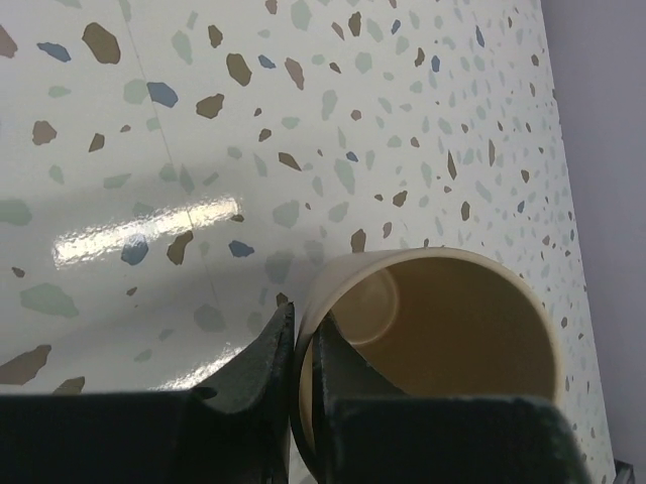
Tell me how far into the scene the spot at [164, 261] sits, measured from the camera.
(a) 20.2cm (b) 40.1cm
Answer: a
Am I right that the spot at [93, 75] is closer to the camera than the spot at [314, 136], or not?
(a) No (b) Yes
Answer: b
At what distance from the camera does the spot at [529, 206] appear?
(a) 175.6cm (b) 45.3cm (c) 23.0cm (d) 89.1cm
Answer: b
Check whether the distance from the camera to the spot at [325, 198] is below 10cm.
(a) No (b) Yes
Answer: a
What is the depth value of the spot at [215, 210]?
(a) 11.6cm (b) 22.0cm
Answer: b
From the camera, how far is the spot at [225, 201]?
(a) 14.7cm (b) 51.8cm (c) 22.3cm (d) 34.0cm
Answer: c
